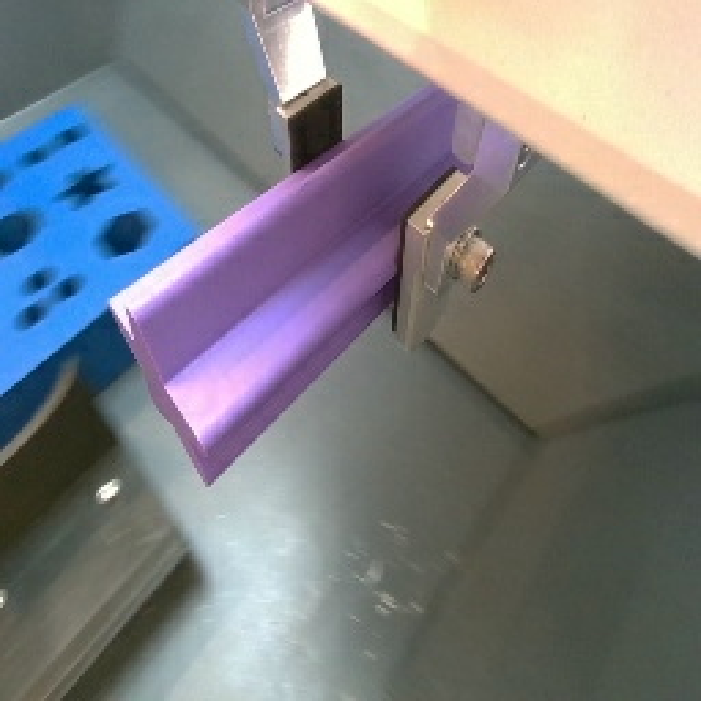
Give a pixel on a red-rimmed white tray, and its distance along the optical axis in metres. Can't see any red-rimmed white tray.
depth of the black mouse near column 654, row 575 Not in view.
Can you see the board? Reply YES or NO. YES.
